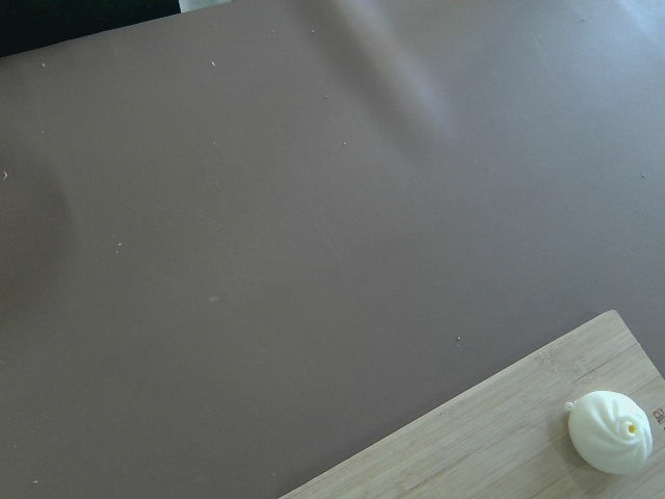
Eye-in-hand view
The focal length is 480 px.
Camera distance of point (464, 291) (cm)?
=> 43.2cm
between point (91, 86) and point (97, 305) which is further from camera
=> Point (91, 86)
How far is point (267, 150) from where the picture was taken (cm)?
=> 46.1cm
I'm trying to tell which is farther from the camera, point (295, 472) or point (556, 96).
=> Point (556, 96)
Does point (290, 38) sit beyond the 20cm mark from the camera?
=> Yes
